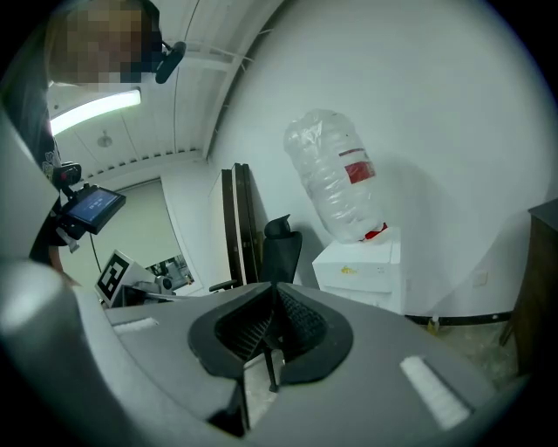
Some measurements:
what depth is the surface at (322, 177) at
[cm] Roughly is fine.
Approx. 40 cm
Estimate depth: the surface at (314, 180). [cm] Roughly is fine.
Approx. 43 cm
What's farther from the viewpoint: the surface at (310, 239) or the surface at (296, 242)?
The surface at (310, 239)
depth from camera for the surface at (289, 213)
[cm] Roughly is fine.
Approx. 116 cm
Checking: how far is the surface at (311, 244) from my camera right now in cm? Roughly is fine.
Approx. 107 cm
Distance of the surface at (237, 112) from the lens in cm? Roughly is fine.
Approx. 133 cm
